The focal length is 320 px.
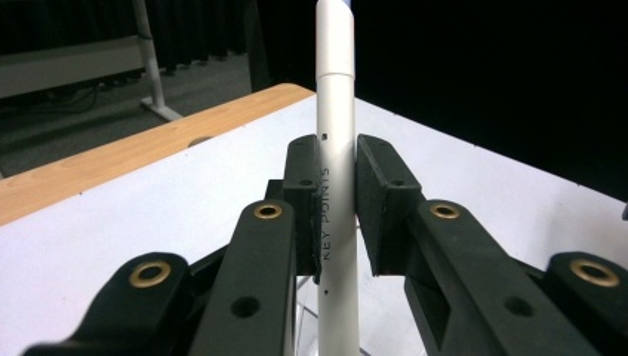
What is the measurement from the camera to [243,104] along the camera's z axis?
1.722ft

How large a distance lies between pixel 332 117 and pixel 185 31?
2.536m

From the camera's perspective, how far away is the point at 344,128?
3.82 inches

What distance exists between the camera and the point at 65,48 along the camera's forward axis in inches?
53.45

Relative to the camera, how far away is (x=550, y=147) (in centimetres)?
57.3

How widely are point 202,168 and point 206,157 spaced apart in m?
0.021

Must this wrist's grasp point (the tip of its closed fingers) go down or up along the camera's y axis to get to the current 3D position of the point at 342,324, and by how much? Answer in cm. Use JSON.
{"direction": "down", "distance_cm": 4.1}

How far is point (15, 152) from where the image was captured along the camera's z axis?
1408mm

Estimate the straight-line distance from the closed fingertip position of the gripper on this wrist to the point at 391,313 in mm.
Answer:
169

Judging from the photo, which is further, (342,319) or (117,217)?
(117,217)

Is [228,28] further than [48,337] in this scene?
Yes

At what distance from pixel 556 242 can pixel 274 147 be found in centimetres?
31.9

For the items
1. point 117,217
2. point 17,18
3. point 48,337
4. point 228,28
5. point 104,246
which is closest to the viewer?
point 48,337

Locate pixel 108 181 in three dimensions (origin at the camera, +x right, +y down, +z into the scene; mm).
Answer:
(-206, 3, 320)

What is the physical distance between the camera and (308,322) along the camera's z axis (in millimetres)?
227

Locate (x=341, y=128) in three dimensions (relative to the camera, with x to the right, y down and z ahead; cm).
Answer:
(0.8, -1.5, 9.7)

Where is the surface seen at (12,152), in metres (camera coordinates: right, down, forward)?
(-1.329, -0.116, 1.407)

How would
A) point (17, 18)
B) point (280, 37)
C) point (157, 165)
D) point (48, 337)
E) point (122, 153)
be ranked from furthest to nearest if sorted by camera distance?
point (17, 18) → point (280, 37) → point (122, 153) → point (157, 165) → point (48, 337)

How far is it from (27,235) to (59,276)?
0.059 metres

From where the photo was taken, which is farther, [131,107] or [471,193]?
[131,107]

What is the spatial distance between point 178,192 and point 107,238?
0.244ft

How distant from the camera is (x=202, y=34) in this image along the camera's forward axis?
234.9 centimetres

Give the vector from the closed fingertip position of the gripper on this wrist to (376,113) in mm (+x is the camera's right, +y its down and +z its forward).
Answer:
(88, -103, 390)

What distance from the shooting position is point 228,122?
472 millimetres

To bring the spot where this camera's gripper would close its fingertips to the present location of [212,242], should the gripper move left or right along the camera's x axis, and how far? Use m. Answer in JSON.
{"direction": "left", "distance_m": 0.097}

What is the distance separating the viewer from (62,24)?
1609 millimetres

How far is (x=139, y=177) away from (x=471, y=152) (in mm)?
411
